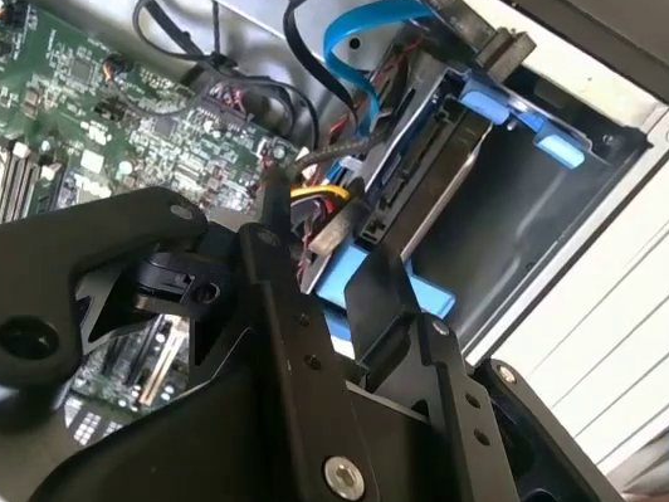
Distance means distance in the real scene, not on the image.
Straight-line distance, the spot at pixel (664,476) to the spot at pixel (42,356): 84.1 centimetres.
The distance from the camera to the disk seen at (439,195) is 19.0 centimetres.
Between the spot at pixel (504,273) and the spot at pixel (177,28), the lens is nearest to the spot at pixel (504,273).
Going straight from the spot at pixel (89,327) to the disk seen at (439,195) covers 13.6 centimetres.
